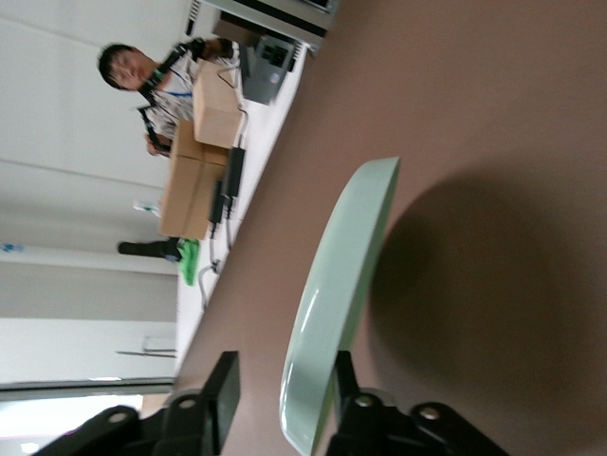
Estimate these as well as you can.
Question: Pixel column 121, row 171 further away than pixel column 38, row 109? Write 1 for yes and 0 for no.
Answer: 1

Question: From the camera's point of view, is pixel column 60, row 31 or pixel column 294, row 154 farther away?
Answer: pixel column 60, row 31

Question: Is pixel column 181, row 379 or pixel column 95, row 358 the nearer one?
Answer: pixel column 181, row 379

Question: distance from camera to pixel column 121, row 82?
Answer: approximately 1.63 m

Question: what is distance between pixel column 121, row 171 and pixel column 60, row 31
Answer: approximately 0.83 m

